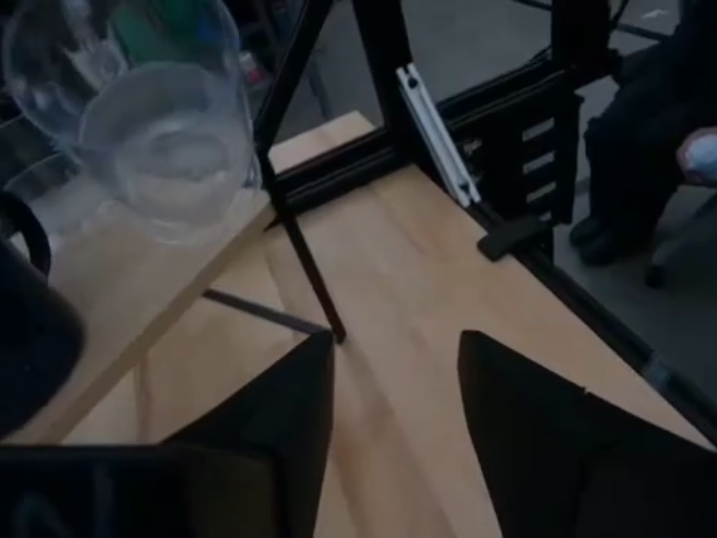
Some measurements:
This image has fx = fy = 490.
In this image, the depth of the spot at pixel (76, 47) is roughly 18.5cm.
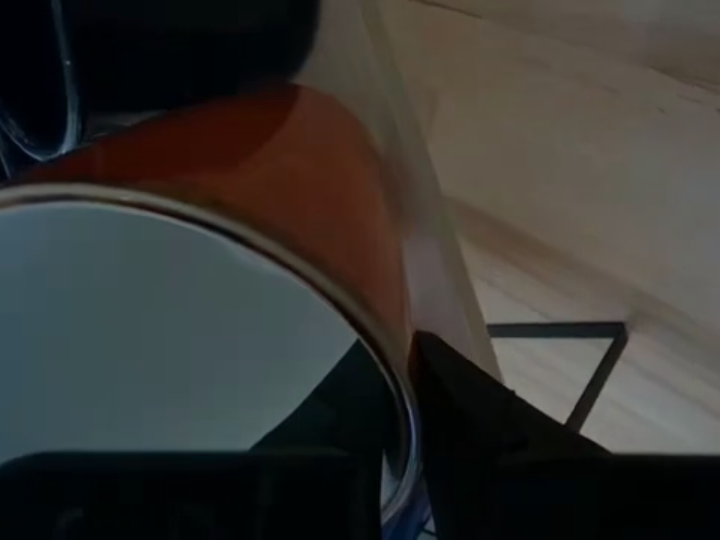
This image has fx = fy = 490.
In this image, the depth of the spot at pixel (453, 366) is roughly 8.5cm.
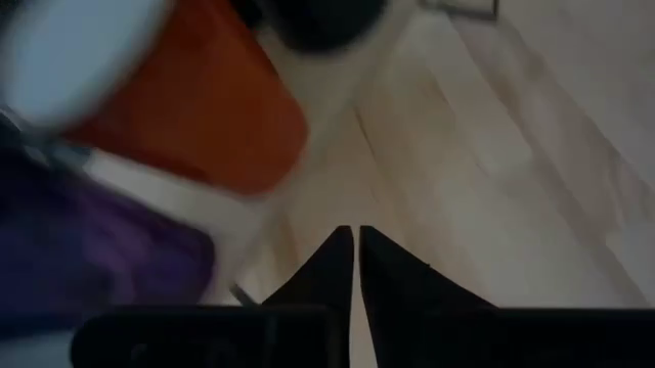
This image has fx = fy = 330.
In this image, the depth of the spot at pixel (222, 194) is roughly 22.5cm.
